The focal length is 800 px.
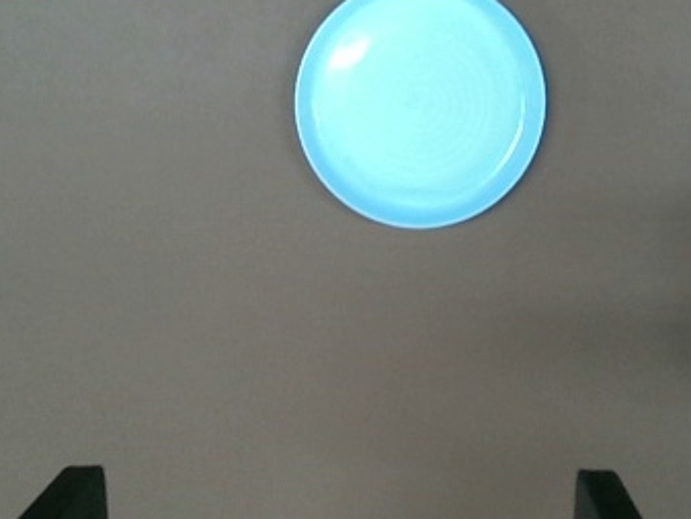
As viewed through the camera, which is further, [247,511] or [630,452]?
[247,511]

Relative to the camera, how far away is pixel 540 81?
0.57 m

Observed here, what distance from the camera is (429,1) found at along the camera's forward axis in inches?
22.55

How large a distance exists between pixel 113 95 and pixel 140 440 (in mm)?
283

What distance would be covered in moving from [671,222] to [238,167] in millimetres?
337

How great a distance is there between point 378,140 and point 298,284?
0.429 feet

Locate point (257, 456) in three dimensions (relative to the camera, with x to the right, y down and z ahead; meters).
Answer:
(-0.072, 0.161, 0.669)

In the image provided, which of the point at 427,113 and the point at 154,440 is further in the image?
the point at 154,440

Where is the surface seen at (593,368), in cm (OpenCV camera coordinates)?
(19.7, 8.6, 62.4)

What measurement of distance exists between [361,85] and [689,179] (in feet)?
0.85

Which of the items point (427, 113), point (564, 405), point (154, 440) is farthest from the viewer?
point (154, 440)

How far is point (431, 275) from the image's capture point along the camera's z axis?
2.048 feet

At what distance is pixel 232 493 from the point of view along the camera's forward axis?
678 mm

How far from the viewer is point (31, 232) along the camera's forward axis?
2.142 ft

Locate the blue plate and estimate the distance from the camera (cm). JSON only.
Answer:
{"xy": [423, 101], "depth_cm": 59.2}

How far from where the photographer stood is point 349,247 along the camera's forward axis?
0.63 meters

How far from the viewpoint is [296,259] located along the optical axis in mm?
634

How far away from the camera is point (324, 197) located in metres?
0.62
